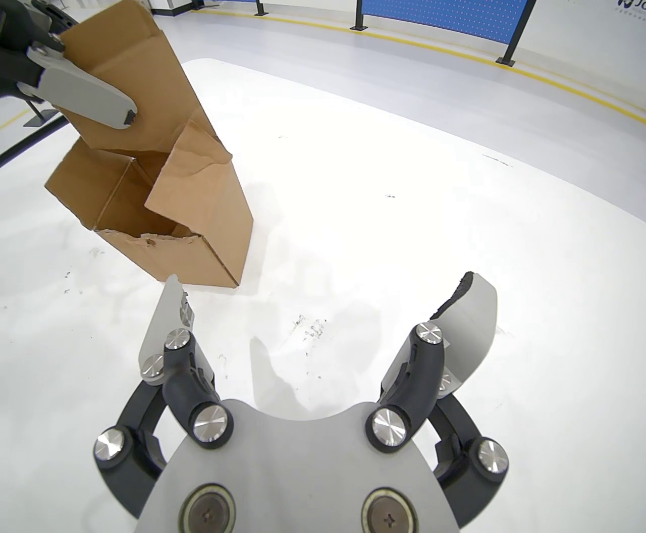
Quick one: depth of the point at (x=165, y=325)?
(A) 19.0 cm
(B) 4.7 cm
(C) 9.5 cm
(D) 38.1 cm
C
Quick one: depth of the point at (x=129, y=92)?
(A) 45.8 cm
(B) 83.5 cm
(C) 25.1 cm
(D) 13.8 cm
D
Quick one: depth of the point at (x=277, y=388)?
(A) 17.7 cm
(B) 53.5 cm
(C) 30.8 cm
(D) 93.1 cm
A
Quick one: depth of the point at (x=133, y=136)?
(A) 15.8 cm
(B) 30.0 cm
A
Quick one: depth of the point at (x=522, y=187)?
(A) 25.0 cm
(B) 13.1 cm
A
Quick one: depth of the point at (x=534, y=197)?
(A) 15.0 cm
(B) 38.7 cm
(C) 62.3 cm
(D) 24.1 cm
D
